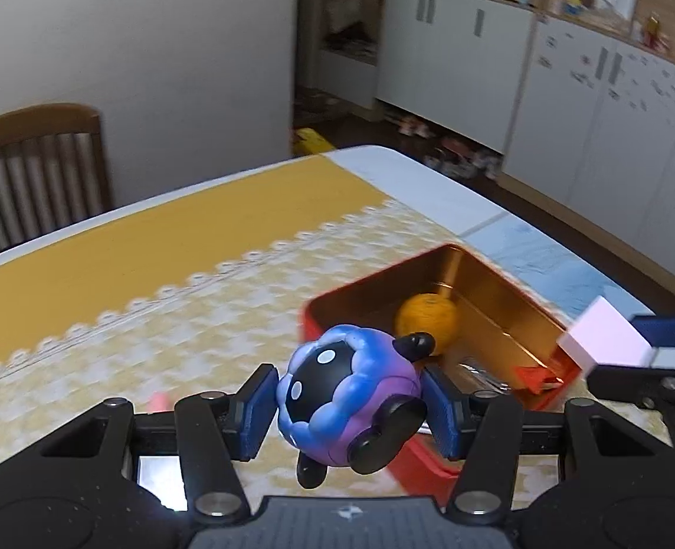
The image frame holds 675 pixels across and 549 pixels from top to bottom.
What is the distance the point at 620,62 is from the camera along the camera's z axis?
1466mm

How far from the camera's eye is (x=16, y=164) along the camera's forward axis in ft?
2.947

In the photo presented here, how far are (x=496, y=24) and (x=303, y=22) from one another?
61.43 inches

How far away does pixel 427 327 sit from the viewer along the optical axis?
35.6cm

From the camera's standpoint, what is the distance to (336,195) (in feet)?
1.979

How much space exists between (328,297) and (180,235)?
0.244m

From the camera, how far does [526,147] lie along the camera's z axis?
6.693ft

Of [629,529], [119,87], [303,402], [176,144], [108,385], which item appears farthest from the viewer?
[176,144]

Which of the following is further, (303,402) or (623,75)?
(623,75)

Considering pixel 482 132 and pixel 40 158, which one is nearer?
pixel 40 158

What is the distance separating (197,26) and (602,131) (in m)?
1.718

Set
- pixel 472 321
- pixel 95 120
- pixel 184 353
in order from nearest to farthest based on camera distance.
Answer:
pixel 184 353
pixel 472 321
pixel 95 120

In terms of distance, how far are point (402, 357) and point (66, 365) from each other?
1.161ft

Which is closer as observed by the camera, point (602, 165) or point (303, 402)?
point (303, 402)

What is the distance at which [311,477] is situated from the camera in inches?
5.62

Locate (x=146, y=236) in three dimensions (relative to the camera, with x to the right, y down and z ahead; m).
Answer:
(-0.235, -0.046, 0.507)

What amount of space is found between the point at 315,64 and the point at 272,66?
1934 mm

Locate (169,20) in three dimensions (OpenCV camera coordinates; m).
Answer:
(-0.464, -0.689, 0.998)

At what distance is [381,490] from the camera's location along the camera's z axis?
11.63 inches

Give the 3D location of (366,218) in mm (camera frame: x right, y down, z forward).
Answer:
(37, -72, 566)

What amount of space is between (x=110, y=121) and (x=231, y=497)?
1.251m

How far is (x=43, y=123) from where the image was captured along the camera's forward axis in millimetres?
835

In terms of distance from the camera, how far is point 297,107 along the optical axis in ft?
9.455
